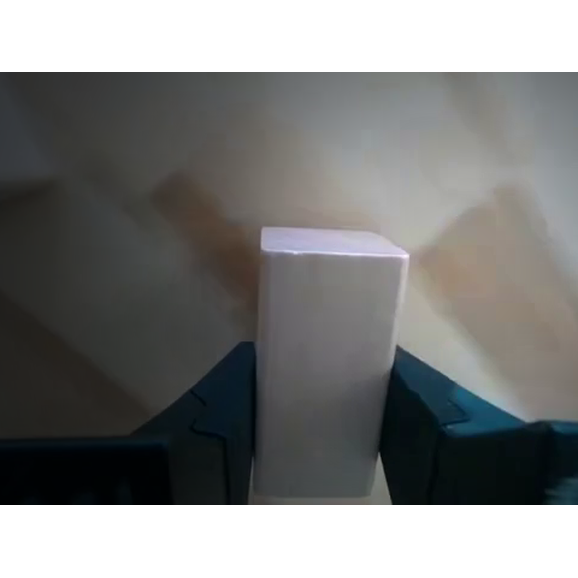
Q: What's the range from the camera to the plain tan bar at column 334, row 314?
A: Roughly 7.9 centimeters
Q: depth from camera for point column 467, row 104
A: Roughly 11.1 centimeters
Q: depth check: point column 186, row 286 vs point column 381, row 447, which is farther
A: Point column 186, row 286
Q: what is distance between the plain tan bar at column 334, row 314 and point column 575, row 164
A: Roughly 10.2 centimeters
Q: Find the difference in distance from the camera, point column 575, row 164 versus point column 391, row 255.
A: Roughly 4.6 centimeters
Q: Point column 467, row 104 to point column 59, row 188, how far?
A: Roughly 11.2 centimeters
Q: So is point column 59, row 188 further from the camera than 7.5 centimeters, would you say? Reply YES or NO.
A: YES
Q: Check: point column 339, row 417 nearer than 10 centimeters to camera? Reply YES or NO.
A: YES
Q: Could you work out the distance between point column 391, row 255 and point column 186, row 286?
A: Roughly 5.9 centimeters
